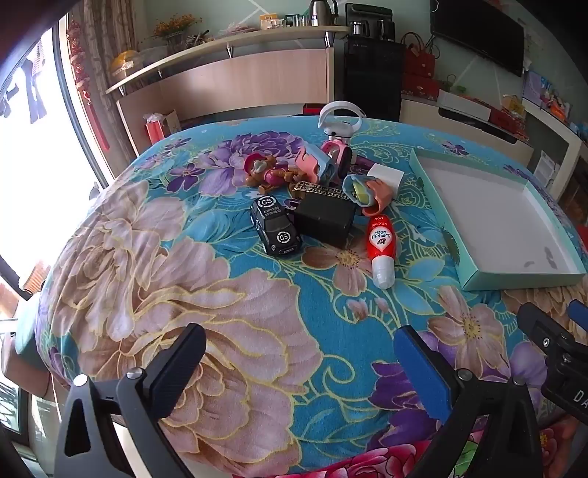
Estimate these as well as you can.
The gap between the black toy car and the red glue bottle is 59 millimeters.
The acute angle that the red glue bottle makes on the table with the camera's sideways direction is 86°.
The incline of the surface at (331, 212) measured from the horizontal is 1°.
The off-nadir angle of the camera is 42°.
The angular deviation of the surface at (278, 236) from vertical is 77°.
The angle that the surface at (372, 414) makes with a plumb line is 90°.
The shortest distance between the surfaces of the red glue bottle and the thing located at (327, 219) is 16 millimeters.
